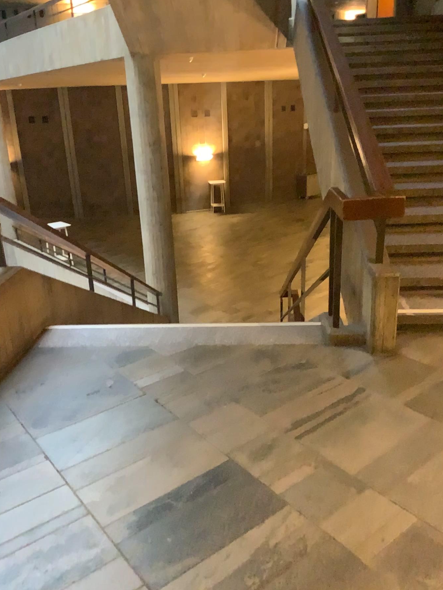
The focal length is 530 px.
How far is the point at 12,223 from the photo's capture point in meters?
3.52

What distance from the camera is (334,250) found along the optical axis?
10.4 feet

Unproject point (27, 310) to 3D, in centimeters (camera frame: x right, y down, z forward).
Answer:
(-125, 10, 339)

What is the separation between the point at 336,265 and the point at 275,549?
1806 mm

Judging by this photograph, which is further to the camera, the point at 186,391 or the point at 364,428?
the point at 186,391

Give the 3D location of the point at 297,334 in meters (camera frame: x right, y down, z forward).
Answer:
(0.49, 0.26, 3.41)

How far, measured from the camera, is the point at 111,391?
9.30ft

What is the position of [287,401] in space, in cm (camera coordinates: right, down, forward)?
(34, 54, 269)

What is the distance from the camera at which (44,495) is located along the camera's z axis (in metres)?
2.10

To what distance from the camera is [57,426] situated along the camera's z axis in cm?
254

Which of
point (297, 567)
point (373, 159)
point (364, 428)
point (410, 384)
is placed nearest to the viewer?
point (297, 567)

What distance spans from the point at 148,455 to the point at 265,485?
0.53 metres

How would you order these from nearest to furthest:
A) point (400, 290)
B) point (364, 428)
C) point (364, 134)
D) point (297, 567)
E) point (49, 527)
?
point (297, 567) → point (49, 527) → point (364, 428) → point (364, 134) → point (400, 290)

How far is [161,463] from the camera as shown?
2.26m

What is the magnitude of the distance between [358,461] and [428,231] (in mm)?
2355

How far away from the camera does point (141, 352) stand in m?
3.29

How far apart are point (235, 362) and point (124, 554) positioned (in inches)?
57.6

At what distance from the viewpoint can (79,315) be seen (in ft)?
13.5

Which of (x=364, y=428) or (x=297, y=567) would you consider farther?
(x=364, y=428)

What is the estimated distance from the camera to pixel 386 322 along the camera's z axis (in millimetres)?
3097

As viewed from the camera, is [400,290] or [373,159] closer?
[373,159]

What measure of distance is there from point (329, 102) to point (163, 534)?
334 cm

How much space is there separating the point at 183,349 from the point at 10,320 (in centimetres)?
105
